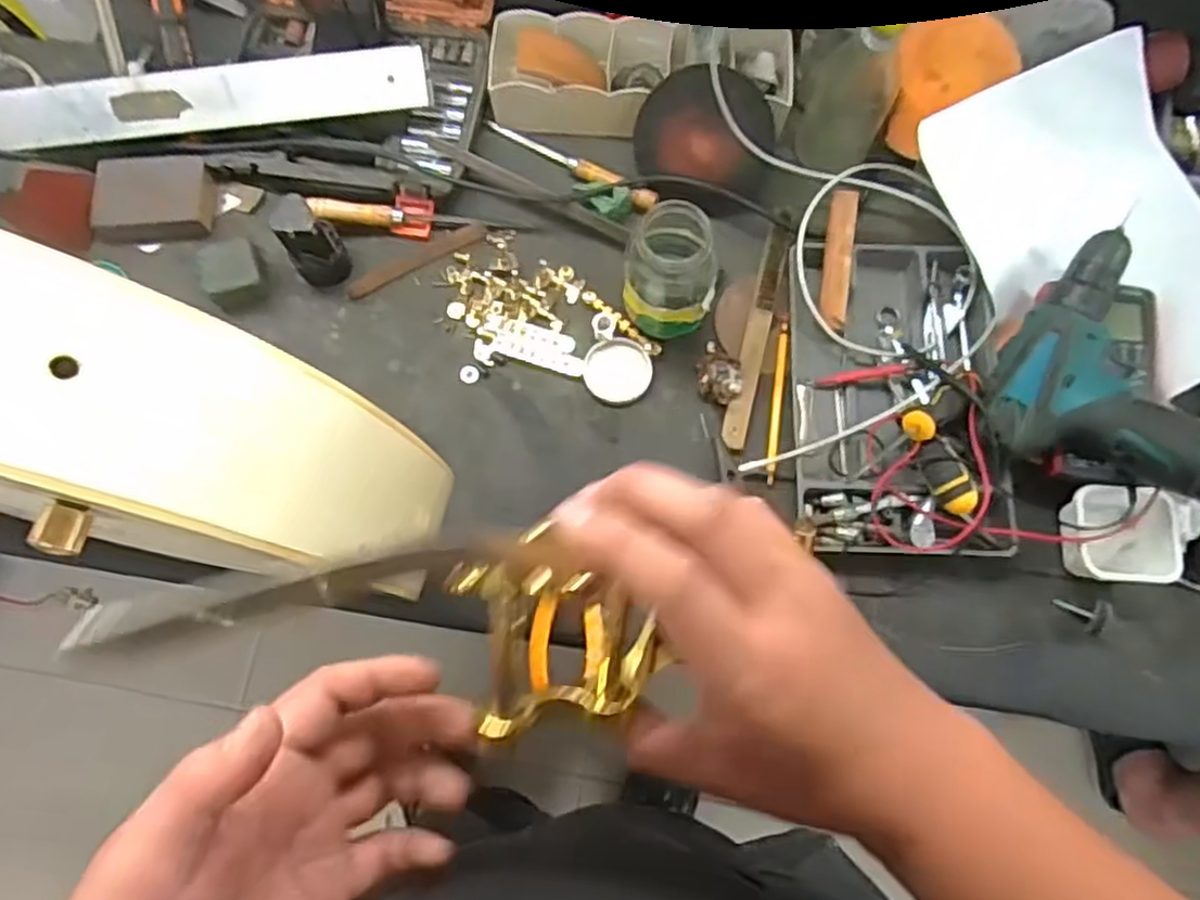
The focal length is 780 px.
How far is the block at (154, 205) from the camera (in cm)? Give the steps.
Edge pixels: (91, 199), (217, 199)
Actual size parallel to the image plane ≈ 11.7 cm
Size in the image = 217 − 91 = 126 px
Distance = focal length × actual size ÷ size in the image = 780 × 11.7 ÷ 126 = 72.4 cm
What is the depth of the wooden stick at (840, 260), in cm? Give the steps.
Edge pixels: (844, 189), (831, 328)
Actual size parallel to the image plane ≈ 12.2 cm
Size in the image = √((844 − 831)² + (328 − 189)²) = 140 px
Distance = focal length × actual size ÷ size in the image = 780 × 12.2 ÷ 140 = 68.0 cm
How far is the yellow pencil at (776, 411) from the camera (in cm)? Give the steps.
Edge pixels: (786, 318), (768, 484)
Actual size parallel to the image plane ≈ 14.5 cm
Size in the image = √((786 − 768)² + (484 − 318)²) = 167 px
Distance = focal length × actual size ÷ size in the image = 780 × 14.5 ÷ 167 = 67.7 cm
